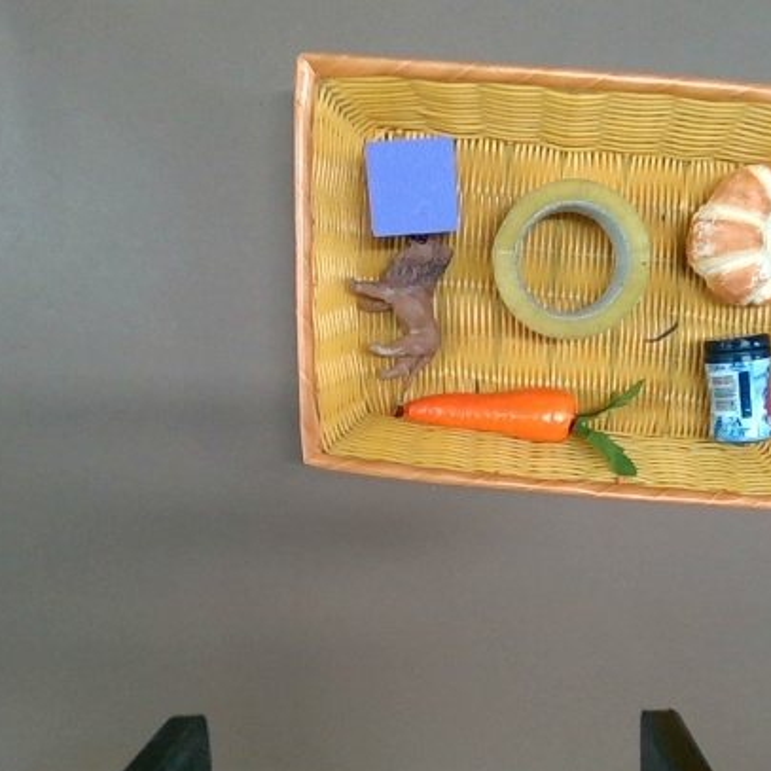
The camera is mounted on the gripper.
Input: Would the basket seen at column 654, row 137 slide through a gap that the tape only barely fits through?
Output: No.
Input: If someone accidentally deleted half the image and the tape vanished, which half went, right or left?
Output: Right.
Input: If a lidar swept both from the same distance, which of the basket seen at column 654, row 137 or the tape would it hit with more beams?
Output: The basket.
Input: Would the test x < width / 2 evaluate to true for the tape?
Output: No.
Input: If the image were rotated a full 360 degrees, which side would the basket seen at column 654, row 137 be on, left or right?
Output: Right.
